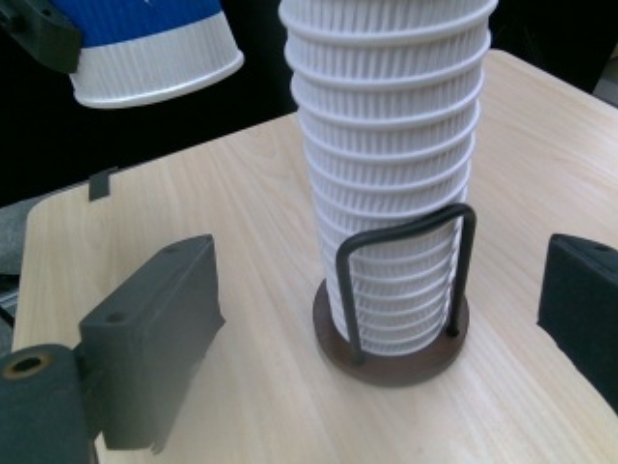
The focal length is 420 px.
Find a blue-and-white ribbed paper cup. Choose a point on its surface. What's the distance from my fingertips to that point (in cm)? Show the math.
Where the fingertips would meet: pixel (374, 255), depth ≈ 11.2 cm
Blue-and-white ribbed paper cup: pixel (159, 53), depth ≈ 16.5 cm
Forward = object depth − fingertip depth = 16.5 − 11.2 = 5.3 cm
Right of the fingertips ≈ -8.1 cm
Down from the fingertips ≈ -7.7 cm
Distance = √(forward² + right² + down²) = √(5.3² + (-8.1)² + (-7.7)²) = 12.4 cm
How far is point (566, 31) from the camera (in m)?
1.15
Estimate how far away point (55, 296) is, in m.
0.35
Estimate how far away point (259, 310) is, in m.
0.32
